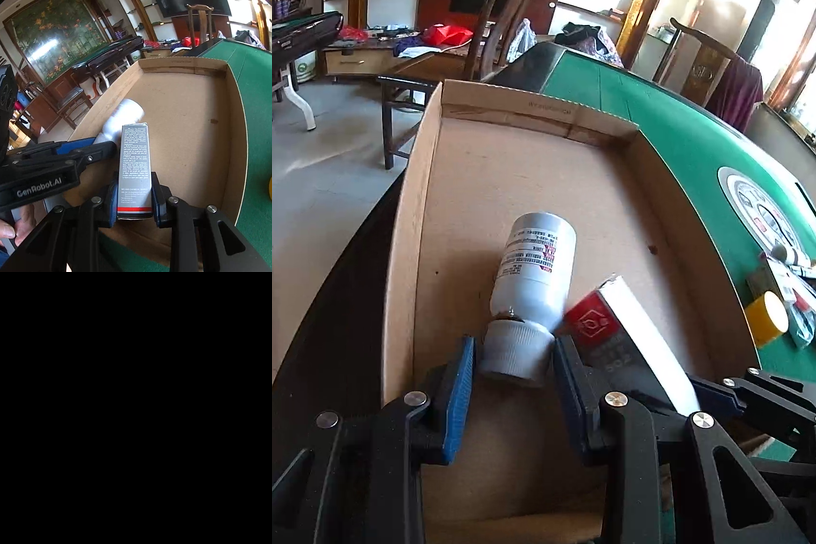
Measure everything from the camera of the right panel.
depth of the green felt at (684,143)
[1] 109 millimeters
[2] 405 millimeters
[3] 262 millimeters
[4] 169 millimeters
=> [2]
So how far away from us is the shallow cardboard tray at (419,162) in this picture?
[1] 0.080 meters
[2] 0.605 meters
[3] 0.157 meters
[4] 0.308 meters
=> [3]
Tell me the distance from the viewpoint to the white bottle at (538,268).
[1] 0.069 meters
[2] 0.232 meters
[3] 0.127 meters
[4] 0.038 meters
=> [3]
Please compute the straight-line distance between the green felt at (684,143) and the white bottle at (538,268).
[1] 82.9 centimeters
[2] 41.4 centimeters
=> [2]
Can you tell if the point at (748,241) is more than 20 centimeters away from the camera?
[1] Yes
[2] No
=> [1]
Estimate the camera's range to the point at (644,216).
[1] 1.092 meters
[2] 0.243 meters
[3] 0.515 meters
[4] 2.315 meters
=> [2]
